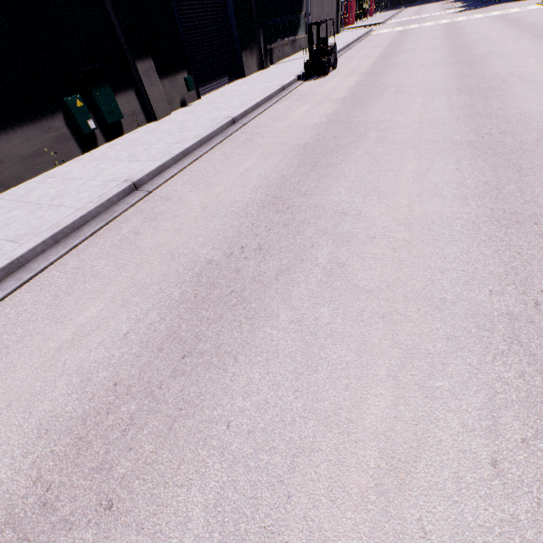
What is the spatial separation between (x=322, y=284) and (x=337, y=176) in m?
3.18

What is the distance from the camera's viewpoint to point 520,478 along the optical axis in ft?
6.21

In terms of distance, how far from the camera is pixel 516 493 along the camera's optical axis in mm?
1840

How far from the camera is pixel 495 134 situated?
6055 millimetres

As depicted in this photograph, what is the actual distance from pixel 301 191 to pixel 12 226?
19.7ft

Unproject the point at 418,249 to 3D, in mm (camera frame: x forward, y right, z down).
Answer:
(3713, 2013, -296)

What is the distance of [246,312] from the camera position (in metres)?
3.35

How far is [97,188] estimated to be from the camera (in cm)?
650

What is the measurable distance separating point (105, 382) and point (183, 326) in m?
0.97

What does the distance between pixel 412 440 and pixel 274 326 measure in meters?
1.63

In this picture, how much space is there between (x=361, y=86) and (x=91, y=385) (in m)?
13.8

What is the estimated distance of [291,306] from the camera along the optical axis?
10.9 ft

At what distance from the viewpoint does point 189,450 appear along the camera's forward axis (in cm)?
233

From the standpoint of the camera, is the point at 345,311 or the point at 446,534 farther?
the point at 345,311

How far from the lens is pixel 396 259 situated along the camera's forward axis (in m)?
3.64

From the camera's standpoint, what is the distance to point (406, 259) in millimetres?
3617

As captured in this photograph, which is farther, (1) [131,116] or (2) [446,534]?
(1) [131,116]

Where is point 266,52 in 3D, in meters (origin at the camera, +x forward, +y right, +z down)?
(18.11, -0.31, -14.63)

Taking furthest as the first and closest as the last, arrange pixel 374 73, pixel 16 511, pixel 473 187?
pixel 374 73 → pixel 473 187 → pixel 16 511

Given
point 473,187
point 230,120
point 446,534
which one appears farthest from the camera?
point 230,120

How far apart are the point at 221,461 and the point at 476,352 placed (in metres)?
2.51

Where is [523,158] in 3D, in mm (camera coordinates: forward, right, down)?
(5109, 4734, -2132)

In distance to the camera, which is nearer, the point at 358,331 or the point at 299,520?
the point at 299,520
